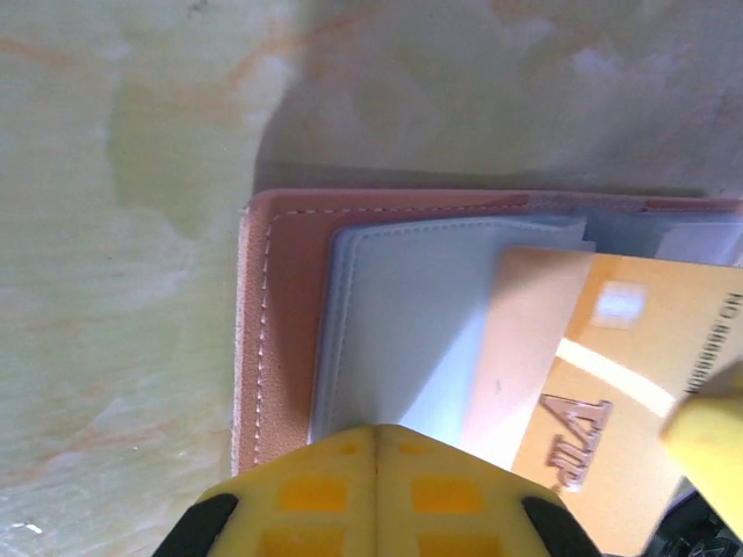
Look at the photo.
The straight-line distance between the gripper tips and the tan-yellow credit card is 59 mm.
